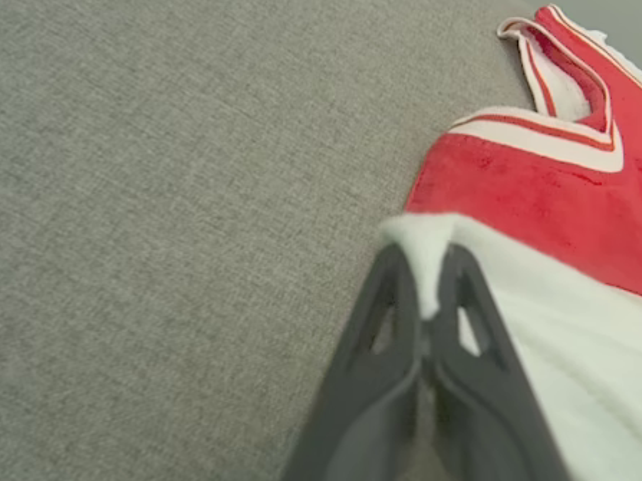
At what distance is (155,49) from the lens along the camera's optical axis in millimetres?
229

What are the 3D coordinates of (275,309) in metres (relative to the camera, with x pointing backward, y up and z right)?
(-0.188, -0.018, -0.012)

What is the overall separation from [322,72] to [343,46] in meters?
0.025

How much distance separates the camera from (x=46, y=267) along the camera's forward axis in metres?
0.172

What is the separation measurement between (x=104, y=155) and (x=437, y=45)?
17.4 centimetres

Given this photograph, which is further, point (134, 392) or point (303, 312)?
point (303, 312)

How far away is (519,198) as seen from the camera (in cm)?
23.8

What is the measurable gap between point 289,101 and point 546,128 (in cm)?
10.2

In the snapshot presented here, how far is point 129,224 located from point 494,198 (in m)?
0.120

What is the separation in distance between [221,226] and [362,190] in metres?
0.052

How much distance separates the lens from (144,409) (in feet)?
0.532

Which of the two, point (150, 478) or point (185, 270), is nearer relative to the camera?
point (150, 478)

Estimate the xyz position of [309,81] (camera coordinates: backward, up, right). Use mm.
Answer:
(-252, 57, -4)

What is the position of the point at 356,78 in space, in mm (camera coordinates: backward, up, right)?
(-266, 62, 14)

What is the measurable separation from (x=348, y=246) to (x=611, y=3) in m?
0.650

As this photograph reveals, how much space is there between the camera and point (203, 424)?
0.541 ft

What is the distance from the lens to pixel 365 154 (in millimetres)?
239

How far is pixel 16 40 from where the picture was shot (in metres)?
0.208

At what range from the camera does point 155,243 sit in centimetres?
18.6

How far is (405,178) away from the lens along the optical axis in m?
0.241
